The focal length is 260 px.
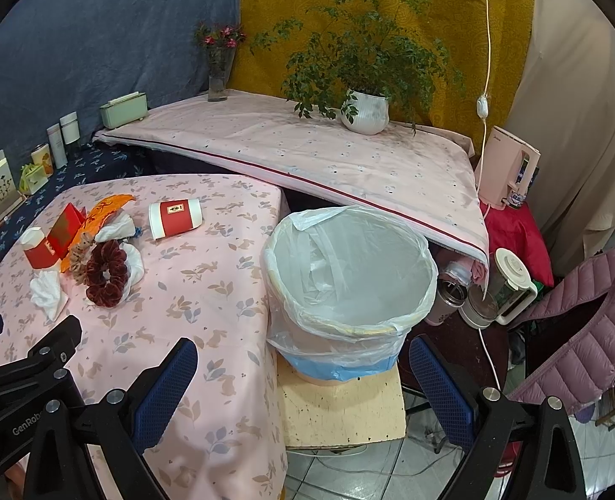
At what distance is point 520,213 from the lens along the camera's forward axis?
2.229 feet

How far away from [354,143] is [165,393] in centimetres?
74.2

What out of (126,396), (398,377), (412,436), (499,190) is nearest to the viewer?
(126,396)

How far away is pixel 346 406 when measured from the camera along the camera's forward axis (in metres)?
0.440

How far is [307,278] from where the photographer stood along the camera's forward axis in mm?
508

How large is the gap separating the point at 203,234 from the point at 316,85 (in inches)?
23.16

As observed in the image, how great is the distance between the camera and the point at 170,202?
1.291ft

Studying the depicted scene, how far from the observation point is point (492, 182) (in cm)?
65.0

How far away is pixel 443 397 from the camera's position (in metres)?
0.073

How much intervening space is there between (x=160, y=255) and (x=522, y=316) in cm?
94.1

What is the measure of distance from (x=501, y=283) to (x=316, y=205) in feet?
1.693

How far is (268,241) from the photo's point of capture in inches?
14.82

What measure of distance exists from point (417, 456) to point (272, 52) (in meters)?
1.836

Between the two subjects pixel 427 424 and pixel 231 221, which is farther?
pixel 427 424

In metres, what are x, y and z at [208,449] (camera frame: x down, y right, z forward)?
(0.181, -0.091, 0.177)

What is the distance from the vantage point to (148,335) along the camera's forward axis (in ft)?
0.846

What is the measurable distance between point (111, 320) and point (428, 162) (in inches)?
31.98

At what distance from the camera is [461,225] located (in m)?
0.428

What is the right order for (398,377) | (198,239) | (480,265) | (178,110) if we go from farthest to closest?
(178,110) > (398,377) > (480,265) > (198,239)

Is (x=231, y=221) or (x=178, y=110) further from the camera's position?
(x=178, y=110)

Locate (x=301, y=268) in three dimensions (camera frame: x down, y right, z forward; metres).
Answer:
(0.034, -0.010, 0.484)

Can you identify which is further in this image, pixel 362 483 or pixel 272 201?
pixel 362 483

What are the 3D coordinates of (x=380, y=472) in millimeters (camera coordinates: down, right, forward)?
(812, 274, 681)
